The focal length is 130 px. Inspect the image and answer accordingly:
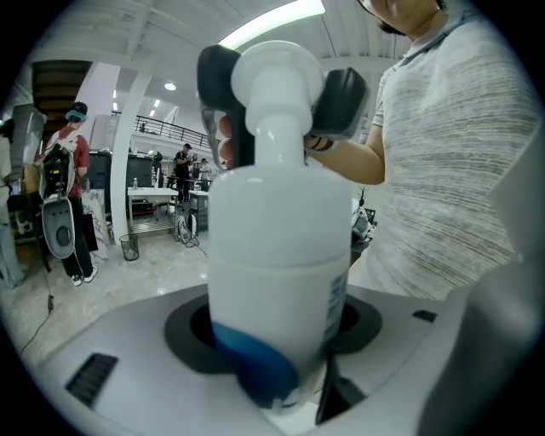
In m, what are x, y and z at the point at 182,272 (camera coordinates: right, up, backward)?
(-1.022, -0.632, -1.211)

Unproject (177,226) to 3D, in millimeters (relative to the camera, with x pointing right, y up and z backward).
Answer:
(-1519, -143, -1769)

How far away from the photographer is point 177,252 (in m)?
1.534

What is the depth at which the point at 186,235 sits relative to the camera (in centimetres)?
187.0

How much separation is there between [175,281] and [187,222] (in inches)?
49.85

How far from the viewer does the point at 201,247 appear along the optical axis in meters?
1.853

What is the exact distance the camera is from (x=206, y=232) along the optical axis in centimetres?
242.6

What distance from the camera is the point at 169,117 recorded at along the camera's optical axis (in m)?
4.847

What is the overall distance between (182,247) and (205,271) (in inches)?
27.12

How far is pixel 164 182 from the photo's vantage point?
5.764 feet

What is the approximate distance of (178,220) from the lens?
5.830ft

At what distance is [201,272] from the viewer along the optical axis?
52.37 inches

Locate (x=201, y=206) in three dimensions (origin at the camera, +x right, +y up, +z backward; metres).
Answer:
(-1.312, 0.195, -2.170)

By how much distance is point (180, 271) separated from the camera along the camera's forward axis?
4.008 ft
